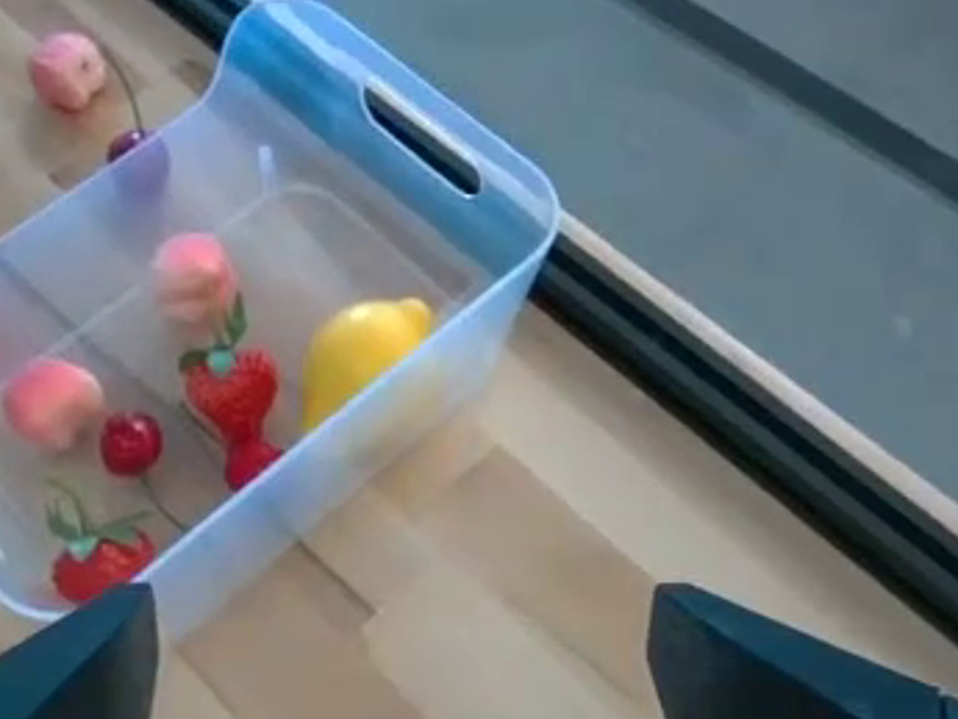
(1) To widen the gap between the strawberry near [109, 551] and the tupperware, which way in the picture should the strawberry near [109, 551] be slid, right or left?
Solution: left
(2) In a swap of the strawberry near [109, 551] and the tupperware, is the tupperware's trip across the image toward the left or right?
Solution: left
